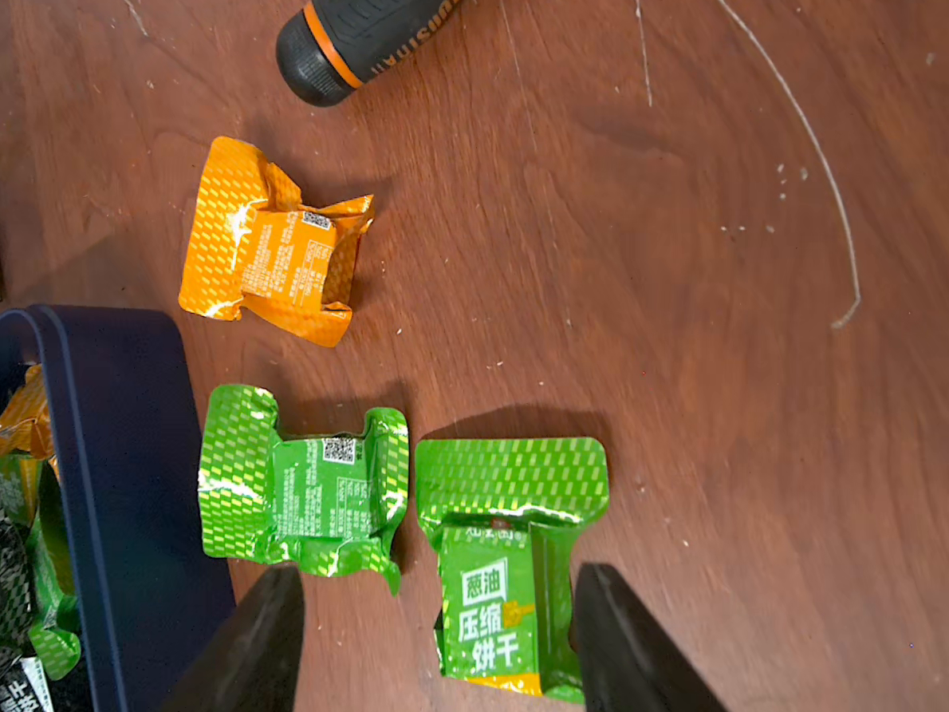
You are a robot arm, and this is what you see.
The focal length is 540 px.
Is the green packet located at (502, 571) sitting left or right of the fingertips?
Right.
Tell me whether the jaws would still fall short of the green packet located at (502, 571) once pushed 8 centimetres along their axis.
No.
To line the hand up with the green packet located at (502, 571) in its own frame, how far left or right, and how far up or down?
Right 1.5 centimetres / down 5.0 centimetres.
